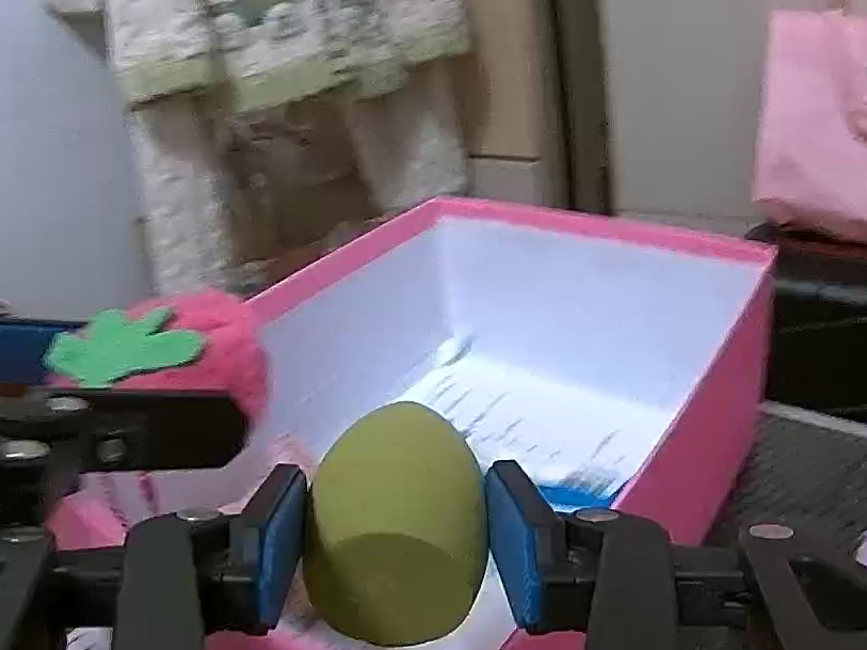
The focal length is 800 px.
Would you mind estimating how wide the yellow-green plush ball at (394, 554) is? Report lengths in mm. Somewhere near 30 mm.
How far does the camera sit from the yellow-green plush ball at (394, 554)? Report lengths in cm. Roughly 12.7 cm.
